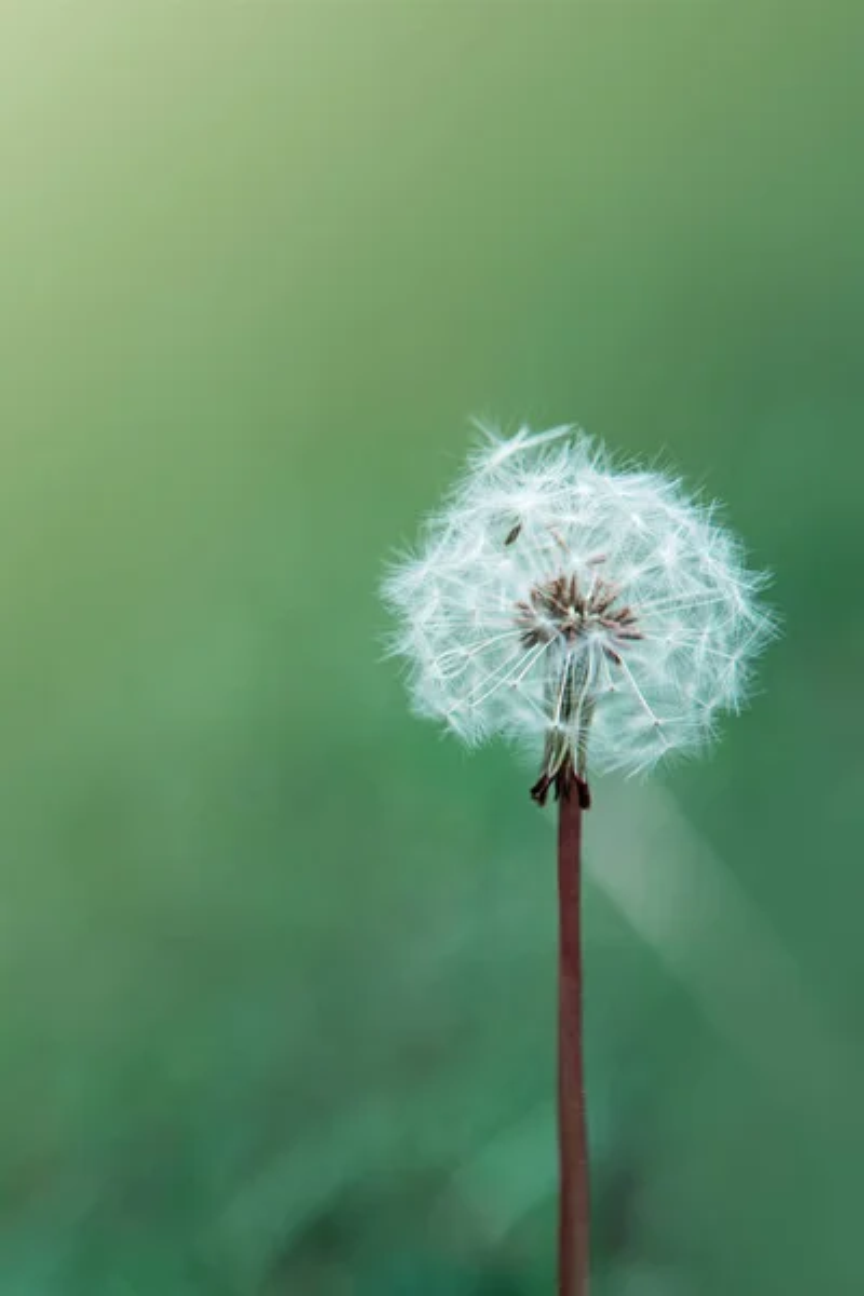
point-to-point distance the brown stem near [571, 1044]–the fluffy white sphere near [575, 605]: 5.0 cm
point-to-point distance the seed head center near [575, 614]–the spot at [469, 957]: 7.3 cm
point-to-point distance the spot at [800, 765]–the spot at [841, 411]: 5.0 cm
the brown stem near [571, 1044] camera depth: 20.2 cm
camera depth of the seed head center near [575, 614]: 20.6 cm
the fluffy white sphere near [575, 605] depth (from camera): 20.6 cm
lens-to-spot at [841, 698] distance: 25.1 cm
